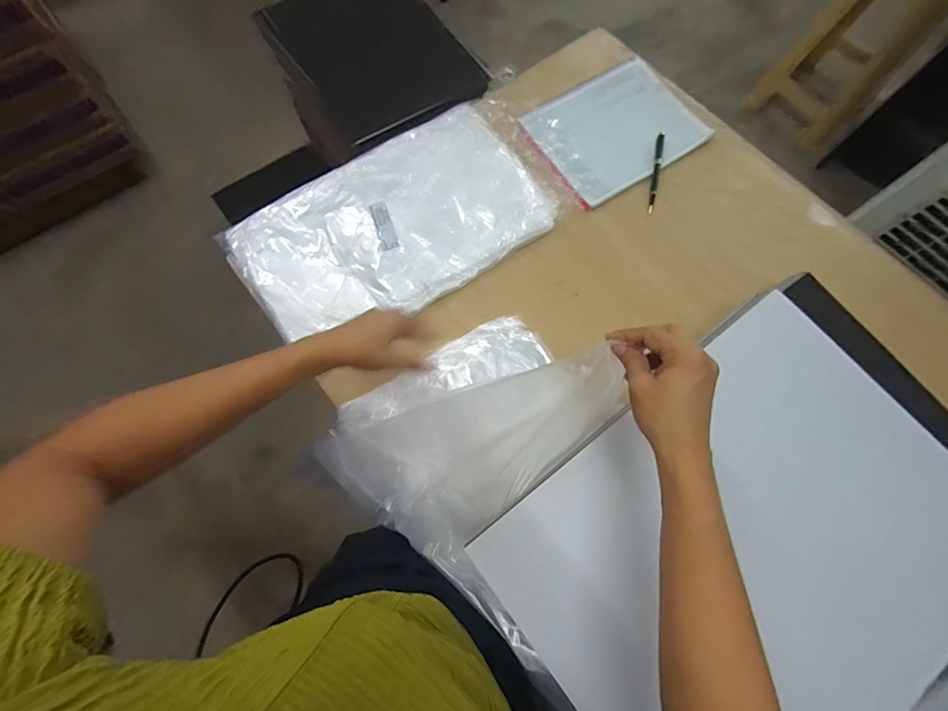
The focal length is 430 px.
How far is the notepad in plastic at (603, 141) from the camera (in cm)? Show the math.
Edges: (553, 167), (676, 96)
True size ≈ 24.8 cm
Apparent size = √((676 − 553)² + (167 − 96)²) = 142 px
Distance = focal length × true size ÷ apparent size = 430 × 24.8 ÷ 142 = 75.1 cm
